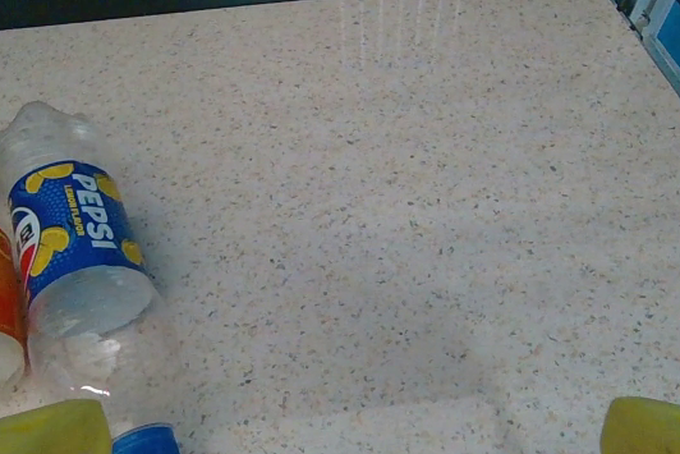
### Gust hitting the Pepsi bottle located at (78, 246) on its centre-facing side: would it move left or right in the photo?
left

### Turn this picture through a full turn: is the Pepsi bottle located at (78, 246) then on the right or left of it?
left

